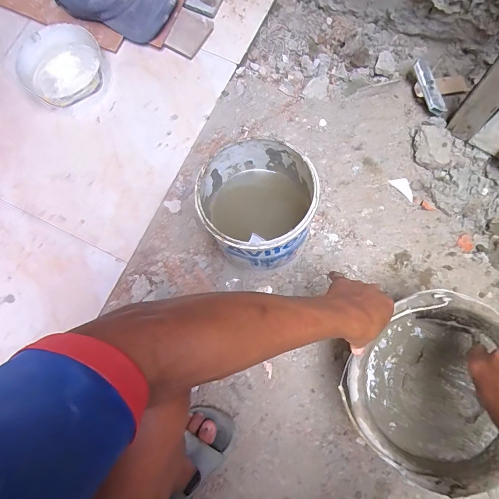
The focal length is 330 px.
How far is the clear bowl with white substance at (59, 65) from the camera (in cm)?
70.7
